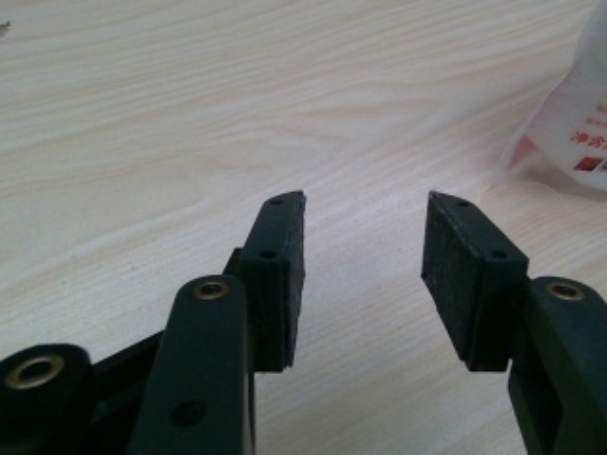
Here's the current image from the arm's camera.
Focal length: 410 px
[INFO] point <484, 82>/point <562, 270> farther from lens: point <484, 82>
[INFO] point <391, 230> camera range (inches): 6.6
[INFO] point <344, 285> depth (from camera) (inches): 6.1
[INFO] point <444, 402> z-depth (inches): 5.2
